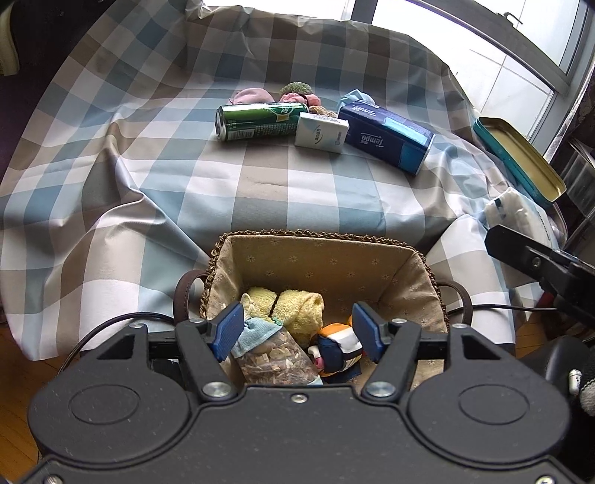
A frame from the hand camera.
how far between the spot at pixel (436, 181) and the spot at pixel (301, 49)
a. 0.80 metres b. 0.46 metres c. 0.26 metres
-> b
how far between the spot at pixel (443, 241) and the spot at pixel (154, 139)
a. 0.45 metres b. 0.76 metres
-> a
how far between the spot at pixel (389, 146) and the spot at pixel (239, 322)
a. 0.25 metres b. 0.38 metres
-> b
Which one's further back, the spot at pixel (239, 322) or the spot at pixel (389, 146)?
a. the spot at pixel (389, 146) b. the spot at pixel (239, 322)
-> a
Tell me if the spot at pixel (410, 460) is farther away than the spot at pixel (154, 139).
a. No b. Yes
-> a
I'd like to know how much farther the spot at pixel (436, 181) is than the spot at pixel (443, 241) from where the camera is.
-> 0.06 metres
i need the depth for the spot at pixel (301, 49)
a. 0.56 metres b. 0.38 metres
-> a
